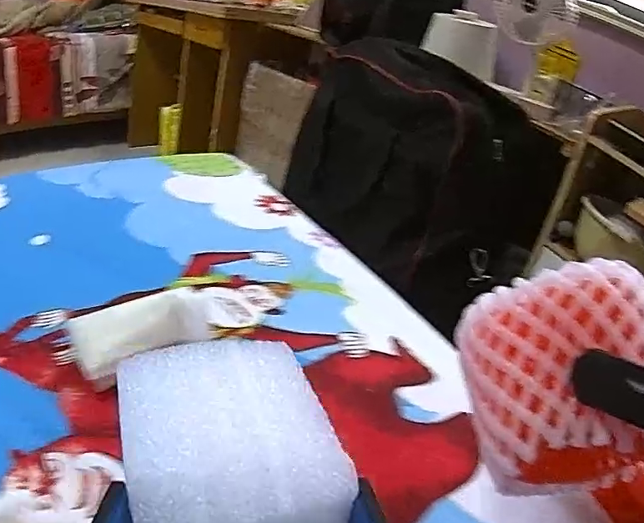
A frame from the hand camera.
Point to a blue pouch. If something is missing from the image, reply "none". none
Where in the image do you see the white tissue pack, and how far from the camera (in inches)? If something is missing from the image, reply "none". column 134, row 329, 9.3 inches
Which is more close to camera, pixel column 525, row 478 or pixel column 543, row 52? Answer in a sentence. The nearer to the camera, of pixel column 525, row 478 and pixel column 543, row 52, is pixel column 525, row 478.
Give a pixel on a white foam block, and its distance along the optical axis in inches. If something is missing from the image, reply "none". column 226, row 454, 4.2 inches
